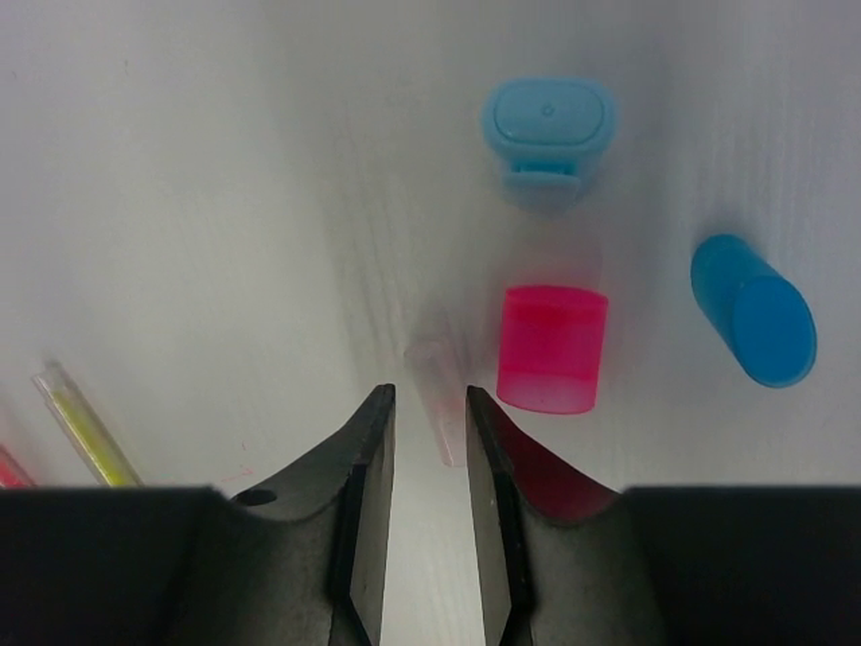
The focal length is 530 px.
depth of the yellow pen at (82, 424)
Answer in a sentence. Measured from the camera, the yellow pen at (82, 424) is 19.5 centimetres away.
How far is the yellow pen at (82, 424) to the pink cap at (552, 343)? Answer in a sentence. The segment joining the yellow pen at (82, 424) and the pink cap at (552, 343) has a length of 17.6 centimetres.
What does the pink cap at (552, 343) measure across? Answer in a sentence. A grasp on the pink cap at (552, 343) requires a jaw opening of about 2.6 centimetres.
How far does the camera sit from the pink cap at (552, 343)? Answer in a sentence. The distance between the lens and the pink cap at (552, 343) is 13.3 centimetres.
